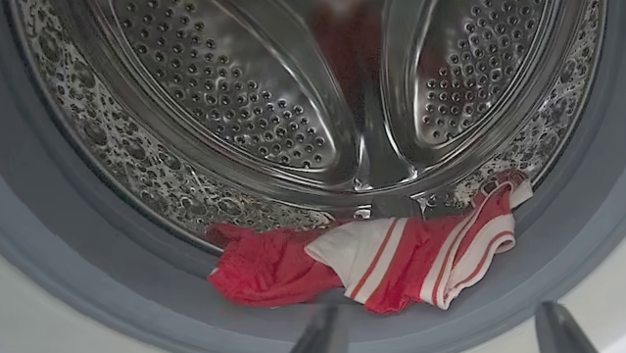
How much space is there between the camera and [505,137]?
0.510m

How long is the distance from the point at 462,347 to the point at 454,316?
0.080ft

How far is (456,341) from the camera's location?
0.264 m

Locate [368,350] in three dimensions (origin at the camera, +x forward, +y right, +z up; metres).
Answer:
(0.267, 0.030, -0.100)

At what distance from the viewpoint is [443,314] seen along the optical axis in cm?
26.4

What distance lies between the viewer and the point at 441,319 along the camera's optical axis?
0.859ft

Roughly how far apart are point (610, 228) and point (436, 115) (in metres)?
0.332

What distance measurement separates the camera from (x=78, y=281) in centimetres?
24.4

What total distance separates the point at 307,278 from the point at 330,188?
0.285 m

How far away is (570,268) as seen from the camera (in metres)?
0.235

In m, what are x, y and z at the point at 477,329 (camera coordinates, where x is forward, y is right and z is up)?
(0.259, 0.094, -0.088)

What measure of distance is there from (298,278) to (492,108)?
1.095 feet

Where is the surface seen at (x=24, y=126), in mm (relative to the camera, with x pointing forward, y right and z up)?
(251, -125, 20)

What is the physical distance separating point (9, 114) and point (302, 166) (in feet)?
1.178

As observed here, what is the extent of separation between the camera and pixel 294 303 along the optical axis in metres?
0.293

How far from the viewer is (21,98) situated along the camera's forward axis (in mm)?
253

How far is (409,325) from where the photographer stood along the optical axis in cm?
26.8
